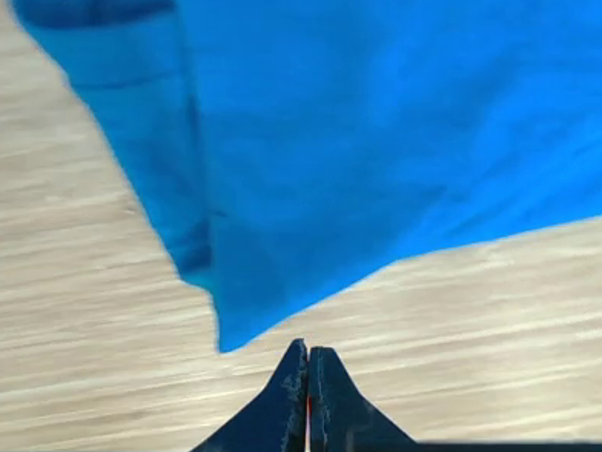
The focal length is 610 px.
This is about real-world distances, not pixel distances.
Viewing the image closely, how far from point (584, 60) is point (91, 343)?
19.4 centimetres

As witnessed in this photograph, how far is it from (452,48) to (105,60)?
0.308 ft

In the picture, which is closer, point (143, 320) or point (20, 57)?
point (20, 57)

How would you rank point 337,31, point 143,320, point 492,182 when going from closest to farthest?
point 337,31 → point 492,182 → point 143,320

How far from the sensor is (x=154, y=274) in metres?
0.21

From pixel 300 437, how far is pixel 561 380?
0.21 m

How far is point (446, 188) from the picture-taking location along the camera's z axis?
18.8 centimetres

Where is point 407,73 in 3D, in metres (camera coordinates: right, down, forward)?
(0.030, -0.042, 0.172)

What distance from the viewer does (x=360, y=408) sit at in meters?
0.10

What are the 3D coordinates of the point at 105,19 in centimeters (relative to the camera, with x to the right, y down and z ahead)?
(-5.1, -5.4, 16.5)

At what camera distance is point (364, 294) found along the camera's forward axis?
0.22 meters

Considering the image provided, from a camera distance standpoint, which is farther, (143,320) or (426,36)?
(143,320)

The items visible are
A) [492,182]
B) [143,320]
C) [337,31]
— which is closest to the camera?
[337,31]

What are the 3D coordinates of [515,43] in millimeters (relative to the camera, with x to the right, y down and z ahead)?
(60, -50, 169)

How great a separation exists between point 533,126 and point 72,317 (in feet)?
0.56

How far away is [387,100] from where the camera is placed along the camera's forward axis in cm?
17.5

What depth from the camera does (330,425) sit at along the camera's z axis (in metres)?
0.09

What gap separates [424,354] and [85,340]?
0.439 feet

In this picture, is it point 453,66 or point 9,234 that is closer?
point 453,66

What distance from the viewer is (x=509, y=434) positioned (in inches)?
10.78

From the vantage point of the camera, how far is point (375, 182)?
0.19 metres

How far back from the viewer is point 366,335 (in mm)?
235

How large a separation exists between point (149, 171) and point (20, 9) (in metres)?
0.05
